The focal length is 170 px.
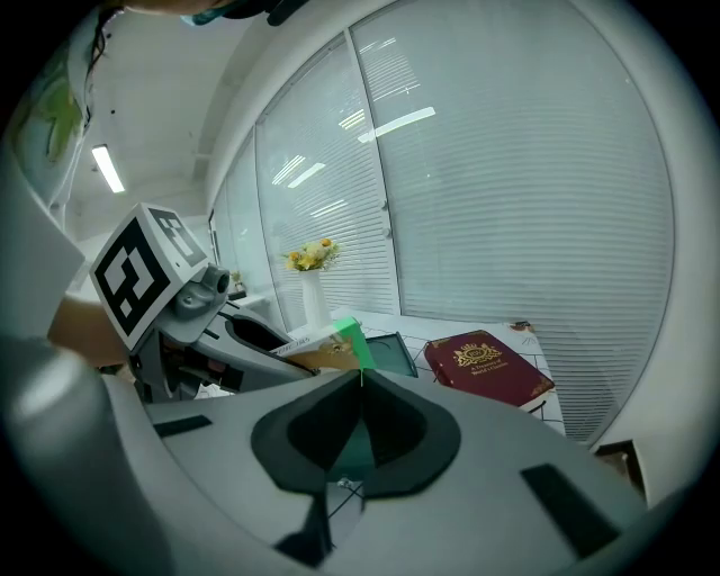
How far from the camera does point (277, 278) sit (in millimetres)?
1254

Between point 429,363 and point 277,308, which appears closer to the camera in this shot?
point 429,363

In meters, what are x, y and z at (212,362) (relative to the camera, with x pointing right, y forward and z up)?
(-0.103, 0.089, -0.053)

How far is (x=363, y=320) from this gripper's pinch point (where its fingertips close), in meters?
0.58

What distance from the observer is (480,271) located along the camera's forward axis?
1.574 ft

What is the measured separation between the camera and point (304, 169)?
0.81 metres

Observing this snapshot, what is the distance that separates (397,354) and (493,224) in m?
0.47

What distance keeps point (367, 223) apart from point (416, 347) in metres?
0.50

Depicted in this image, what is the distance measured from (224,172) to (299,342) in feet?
9.32

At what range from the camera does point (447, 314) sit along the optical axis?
0.58m

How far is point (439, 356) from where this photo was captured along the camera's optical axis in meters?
0.31

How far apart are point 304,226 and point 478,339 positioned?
37.14 inches

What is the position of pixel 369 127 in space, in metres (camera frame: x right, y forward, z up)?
(0.035, 0.548, 0.649)

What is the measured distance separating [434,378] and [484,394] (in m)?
0.12

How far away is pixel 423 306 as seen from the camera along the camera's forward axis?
0.63m

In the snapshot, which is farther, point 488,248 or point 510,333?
point 488,248

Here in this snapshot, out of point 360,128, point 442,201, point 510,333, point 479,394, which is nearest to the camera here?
point 479,394

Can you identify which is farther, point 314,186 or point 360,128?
point 314,186

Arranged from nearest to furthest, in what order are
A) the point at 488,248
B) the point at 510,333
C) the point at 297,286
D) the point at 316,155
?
the point at 510,333, the point at 488,248, the point at 316,155, the point at 297,286

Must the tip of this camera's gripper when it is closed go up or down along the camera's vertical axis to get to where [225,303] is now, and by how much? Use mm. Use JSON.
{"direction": "up", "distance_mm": 36}

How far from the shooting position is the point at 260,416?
0.05m

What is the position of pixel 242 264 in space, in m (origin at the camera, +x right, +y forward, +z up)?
(-1.375, 1.735, 0.244)

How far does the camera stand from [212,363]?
0.09 metres

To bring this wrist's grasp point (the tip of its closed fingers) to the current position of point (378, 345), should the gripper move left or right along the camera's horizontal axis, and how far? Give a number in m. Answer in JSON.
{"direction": "right", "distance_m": 0.045}

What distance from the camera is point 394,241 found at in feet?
2.07

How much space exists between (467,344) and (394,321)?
0.32 metres

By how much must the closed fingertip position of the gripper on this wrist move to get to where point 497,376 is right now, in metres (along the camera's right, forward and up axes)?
(0.236, 0.113, -0.099)
